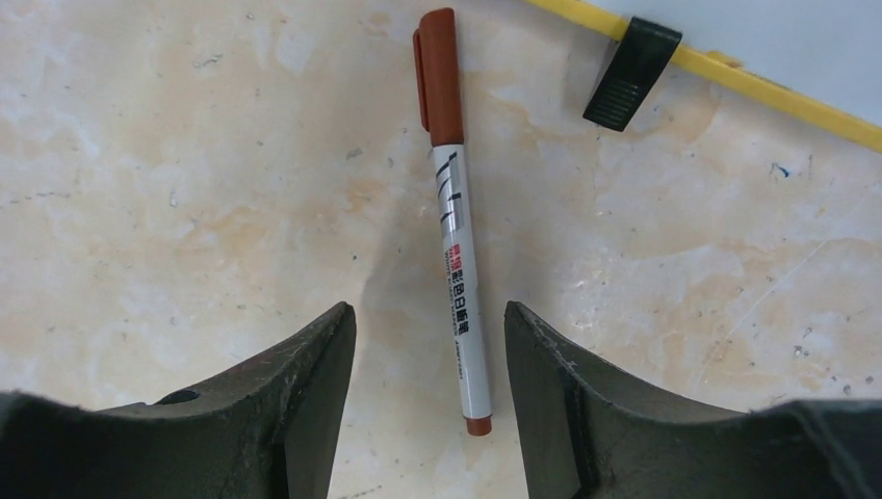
**Question:** If I wanted my jaws lined up with the whiteboard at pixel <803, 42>, how far would I slide sideways? Use cm.
**Answer:** Estimate: 8.9 cm to the right.

**Question:** whats the distance to the reddish-brown marker cap at pixel <436, 56> from the gripper fingers
Use cm.
**Answer:** About 8.2 cm straight-line.

**Question:** Along the approach direction, how far must the gripper still advance to reach the whiteboard? Use cm.
**Answer:** About 2.4 cm, forward only.

